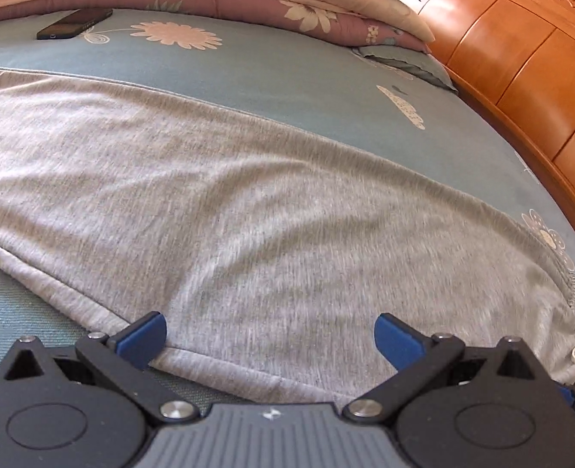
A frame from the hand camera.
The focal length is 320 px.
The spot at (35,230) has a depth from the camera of 14 centimeters.
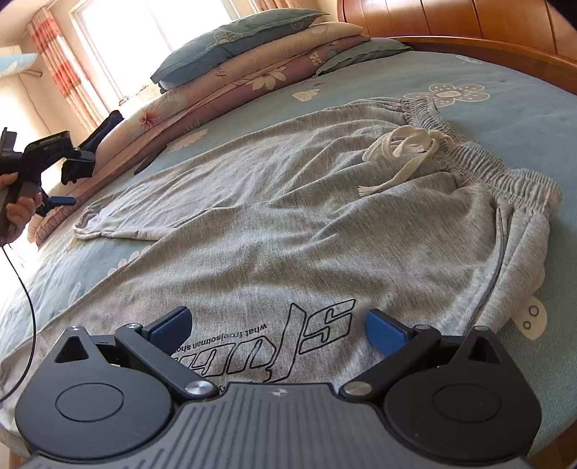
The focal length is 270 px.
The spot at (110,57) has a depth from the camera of 172 centimeters.
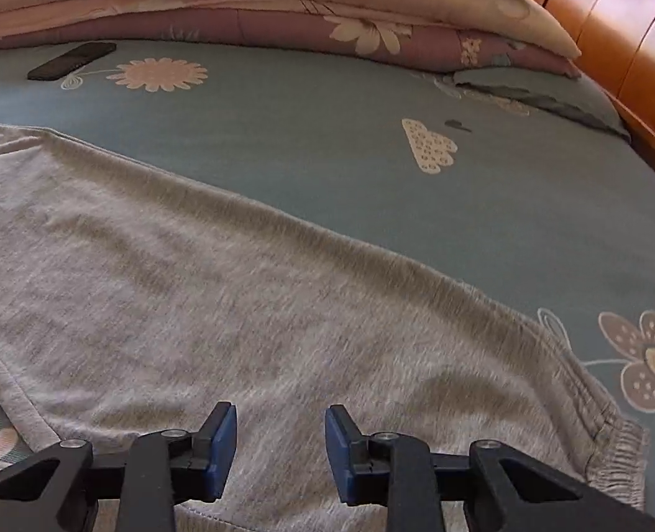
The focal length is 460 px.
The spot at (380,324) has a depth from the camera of 31 centimeters.
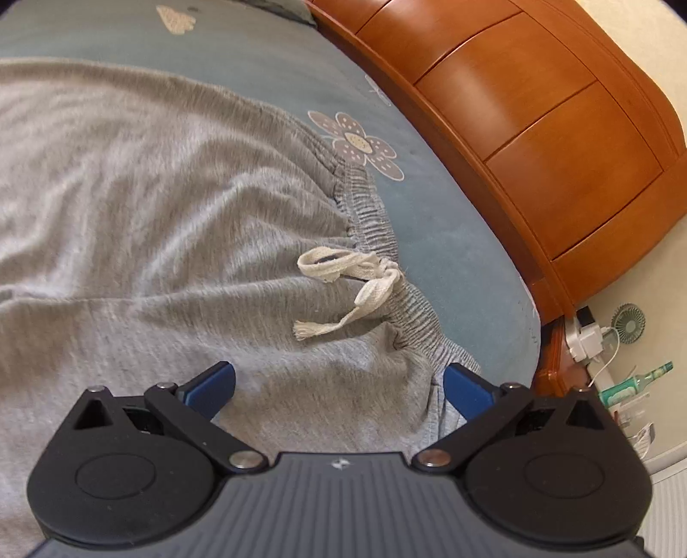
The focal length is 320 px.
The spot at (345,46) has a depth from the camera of 69 centimeters.
